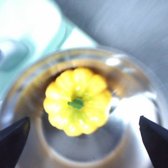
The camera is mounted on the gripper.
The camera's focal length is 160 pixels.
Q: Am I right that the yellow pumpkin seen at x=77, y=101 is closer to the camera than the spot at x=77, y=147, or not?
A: Yes.
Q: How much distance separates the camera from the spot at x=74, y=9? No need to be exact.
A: Somewhere near 28 cm.
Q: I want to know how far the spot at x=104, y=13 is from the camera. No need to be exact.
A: Somewhere near 28 cm.
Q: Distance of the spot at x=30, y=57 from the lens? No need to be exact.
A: Its depth is about 19 cm.
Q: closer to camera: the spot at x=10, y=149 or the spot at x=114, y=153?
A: Going with the spot at x=10, y=149.
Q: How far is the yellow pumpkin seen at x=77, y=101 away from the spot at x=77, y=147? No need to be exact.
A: Straight line: 10 cm.
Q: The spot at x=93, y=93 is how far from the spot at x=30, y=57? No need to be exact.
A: roughly 9 cm
